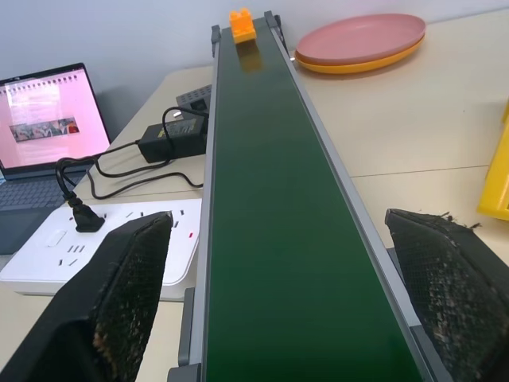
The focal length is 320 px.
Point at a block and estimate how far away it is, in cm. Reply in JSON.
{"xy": [242, 24], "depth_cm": 49.2}
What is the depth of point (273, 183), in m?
0.207
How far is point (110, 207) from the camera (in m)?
0.339
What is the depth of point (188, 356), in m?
0.129
